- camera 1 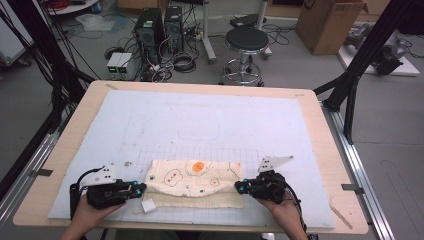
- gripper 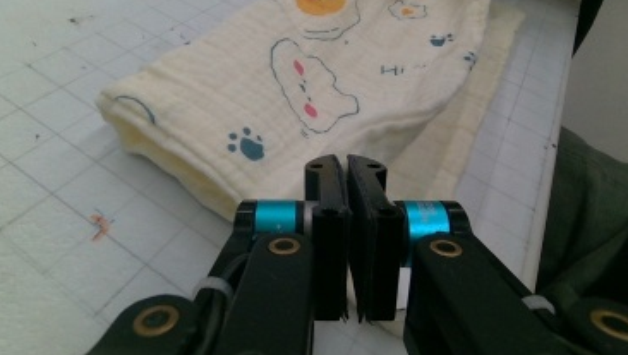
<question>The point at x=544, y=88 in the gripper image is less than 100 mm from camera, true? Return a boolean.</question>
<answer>False</answer>
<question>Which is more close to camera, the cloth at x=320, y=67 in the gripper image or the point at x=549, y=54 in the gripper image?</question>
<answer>The cloth at x=320, y=67 in the gripper image</answer>
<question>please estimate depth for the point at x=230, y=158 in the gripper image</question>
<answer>Approximately 136 mm</answer>
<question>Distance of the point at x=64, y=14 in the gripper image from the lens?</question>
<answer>Approximately 203 mm</answer>
